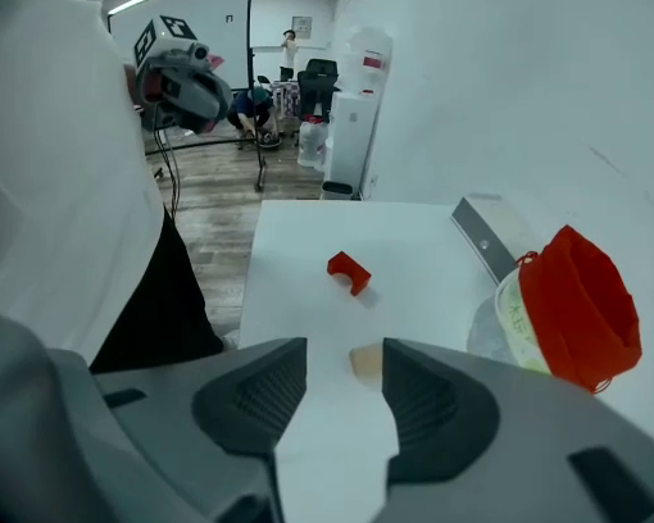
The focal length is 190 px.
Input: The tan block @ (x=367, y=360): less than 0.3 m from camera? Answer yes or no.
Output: Yes
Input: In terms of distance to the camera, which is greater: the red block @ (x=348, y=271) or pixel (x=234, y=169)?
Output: Pixel (x=234, y=169)
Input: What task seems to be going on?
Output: Picking up blocks from the table
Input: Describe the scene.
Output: A gripper with dark ridged fingertips reaches over a white table holding a red arched block, a tan block and a container with a red drawstring fabric top. A person in a white top stands on the left, near another gripper device with a marker cube. In the background are a water dispenser, an office chair, a person crouching and another standing.
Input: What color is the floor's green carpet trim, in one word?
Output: There's no green carpet trim; the floor is wood-look.
